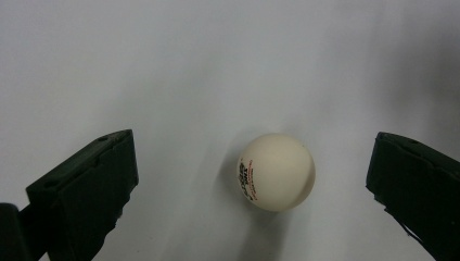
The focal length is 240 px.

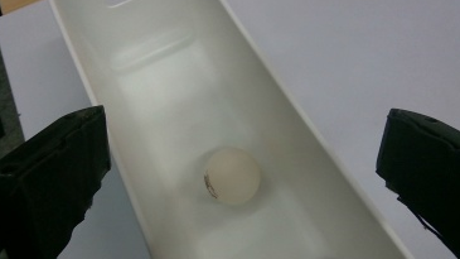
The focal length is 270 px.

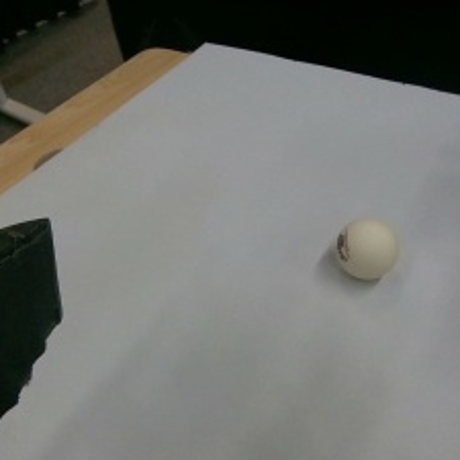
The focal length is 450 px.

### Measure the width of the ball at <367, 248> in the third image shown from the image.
The ball at <367, 248> in the third image shown: about 38 millimetres.

